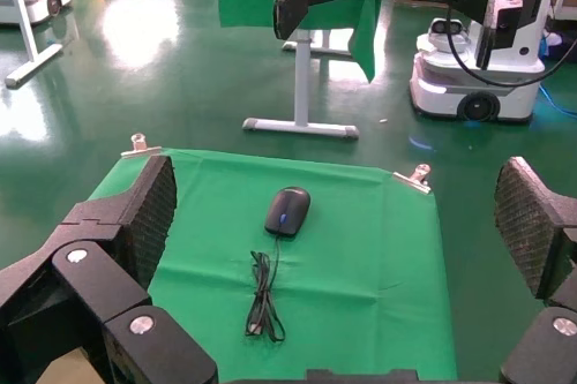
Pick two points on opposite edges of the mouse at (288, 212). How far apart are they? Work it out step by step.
Actual span: about 5.9 cm
Edges: (270, 205), (305, 218)
Span in the image = sqrt((305 - 270)^2 + (218 - 205)^2) = 37 px
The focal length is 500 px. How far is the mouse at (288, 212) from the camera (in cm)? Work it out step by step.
Depth = focal length * actual span / span in the image = 500 * 5.9 / 37 = 79.7 cm
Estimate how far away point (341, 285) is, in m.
0.710
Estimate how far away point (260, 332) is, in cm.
63.8
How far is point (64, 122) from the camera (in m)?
2.478
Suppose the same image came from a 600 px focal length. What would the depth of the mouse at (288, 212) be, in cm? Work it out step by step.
Depth = focal length * actual span / span in the image = 600 * 5.9 / 37 = 95.7 cm
